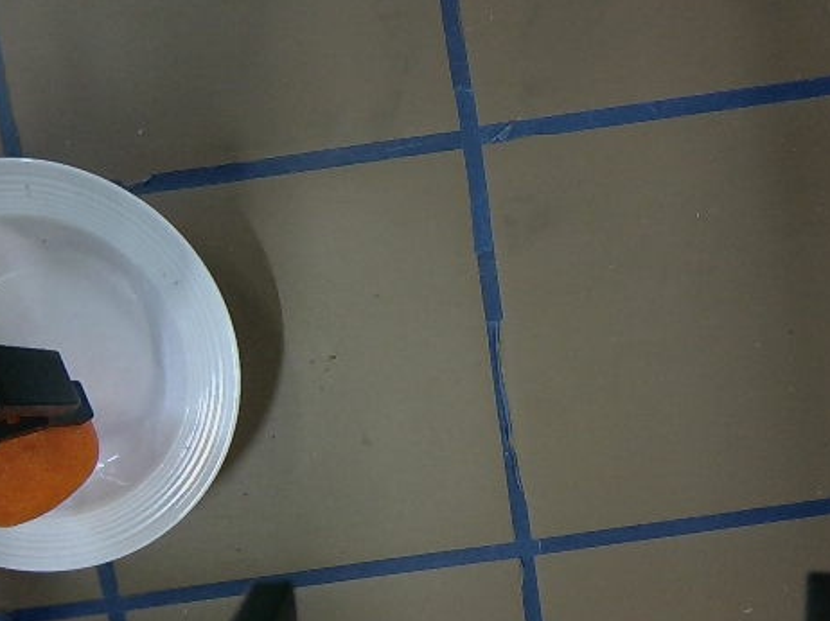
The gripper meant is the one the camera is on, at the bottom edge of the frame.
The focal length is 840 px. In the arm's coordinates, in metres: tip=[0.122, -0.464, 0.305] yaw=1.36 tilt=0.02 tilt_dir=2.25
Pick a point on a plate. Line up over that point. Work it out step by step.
Plate: at (35, 253)
Going straight down, the gripper lands at: (500, 341)
Gap right in the picture ≈ -0.250 m
Gap up in the picture ≈ 0.057 m
Picture right, in the arm's axes = (cos(yaw), sin(yaw)) = (cos(1.36), sin(1.36)) = (0.209, 0.978)
Picture up, in the arm's axes = (-sin(yaw), cos(yaw)) = (-0.978, 0.209)
Move = gap right × picture right + gap up × picture up = -0.250 × (0.209, 0.978) + 0.057 × (-0.978, 0.209) = (-0.108, -0.233) m
Target = tip + move = (0.122, -0.464) + (-0.108, -0.233) = (0.014, -0.697) m
Distance to move = √((-0.108)² + (-0.233)²) = 0.257 m
Already lined up (within 0.02 m)? 0.257 ≥ 0.02, so no
